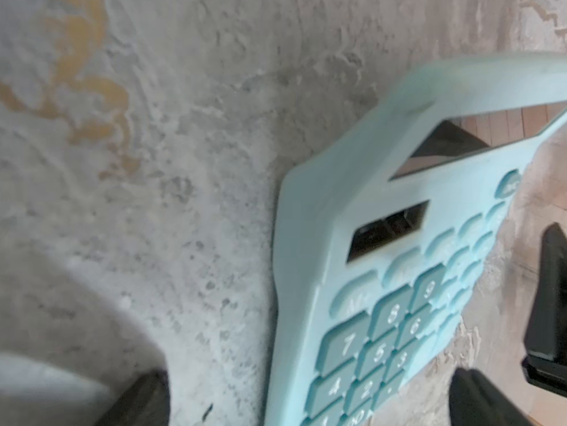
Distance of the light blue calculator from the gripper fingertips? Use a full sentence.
From the fingertips, the distance to the light blue calculator comes to 4.6 cm.
